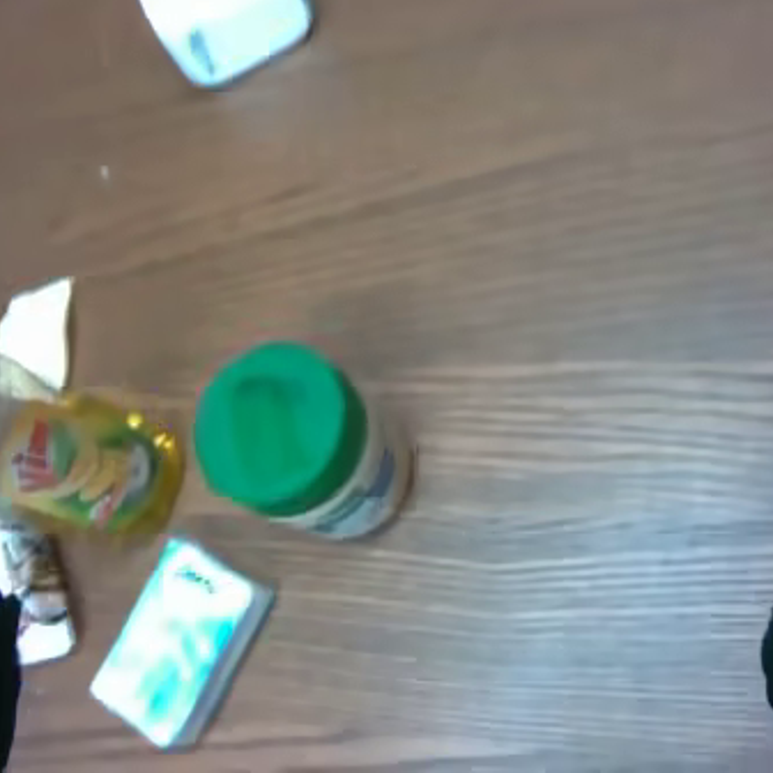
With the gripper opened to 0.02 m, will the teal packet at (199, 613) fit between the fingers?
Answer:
no
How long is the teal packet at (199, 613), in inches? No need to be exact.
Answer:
That's around 3 in.
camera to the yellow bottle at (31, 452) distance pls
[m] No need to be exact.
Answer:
0.30 m.
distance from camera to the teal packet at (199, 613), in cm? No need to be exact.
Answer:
33 cm from the camera.
